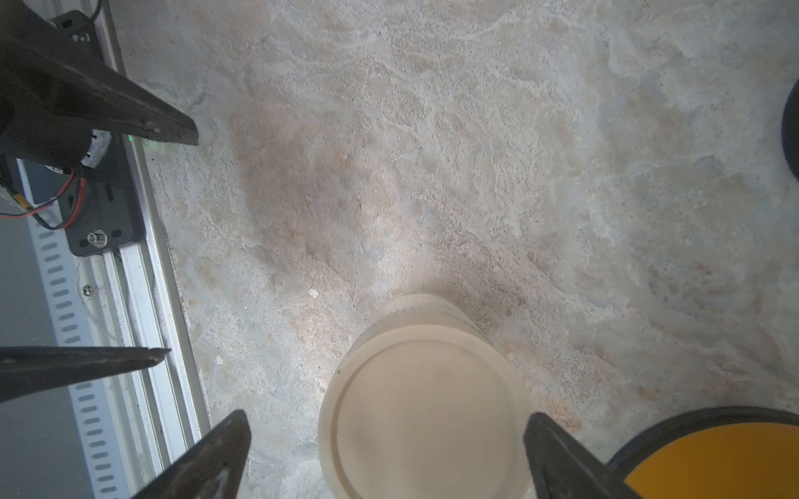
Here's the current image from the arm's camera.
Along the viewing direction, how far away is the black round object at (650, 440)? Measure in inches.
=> 8.7 inches.
